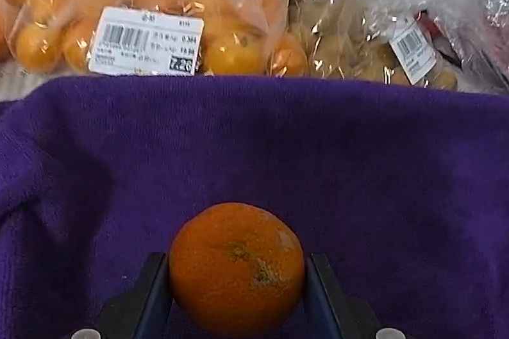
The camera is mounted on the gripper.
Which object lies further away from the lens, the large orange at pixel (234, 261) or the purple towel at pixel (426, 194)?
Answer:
In terms of distance to the camera, between the large orange at pixel (234, 261) and the purple towel at pixel (426, 194) the larger belongs to the purple towel.
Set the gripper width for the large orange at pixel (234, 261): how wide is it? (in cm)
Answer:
Side to side, the width of the large orange at pixel (234, 261) is about 4 centimetres.
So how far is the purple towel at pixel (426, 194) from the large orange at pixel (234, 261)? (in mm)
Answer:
The vector from the purple towel at pixel (426, 194) to the large orange at pixel (234, 261) has a length of 134 millimetres.
